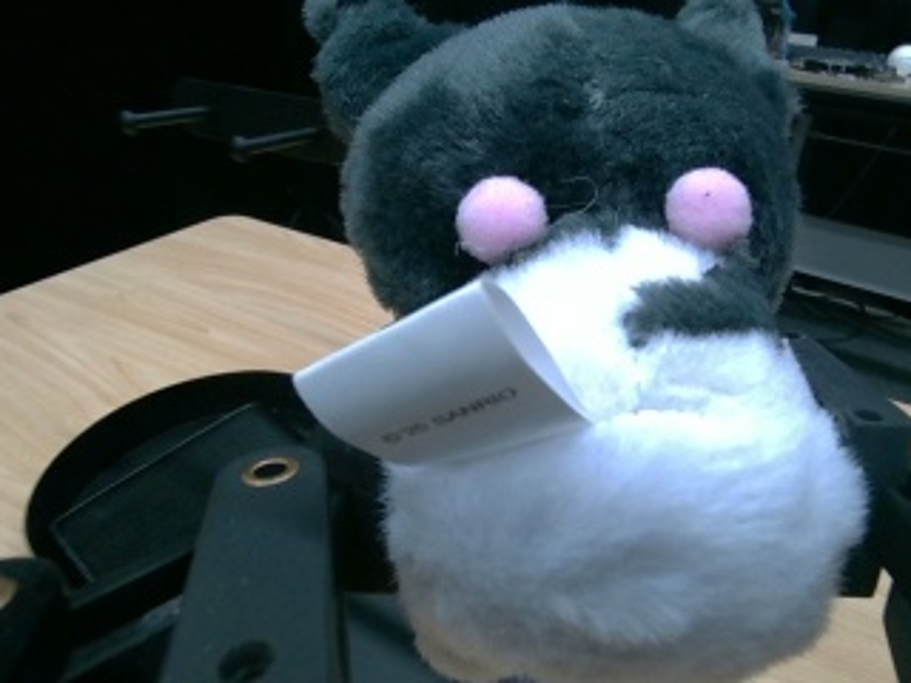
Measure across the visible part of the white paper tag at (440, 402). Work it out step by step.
Real span: about 1.6 cm
Opposite edges: (399, 322), (469, 459)
Apparent span = sqrt((469 - 399)^2 + (459 - 322)^2) = 154 px
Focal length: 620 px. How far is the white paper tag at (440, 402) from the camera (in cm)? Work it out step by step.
Depth = focal length * real span / apparent span = 620 * 1.6 / 154 = 6.4 cm
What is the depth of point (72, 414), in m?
0.373
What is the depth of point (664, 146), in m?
0.072
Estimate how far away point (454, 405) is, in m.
0.061
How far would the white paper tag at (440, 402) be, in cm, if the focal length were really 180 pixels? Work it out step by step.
Depth = focal length * real span / apparent span = 180 * 1.6 / 154 = 1.9 cm
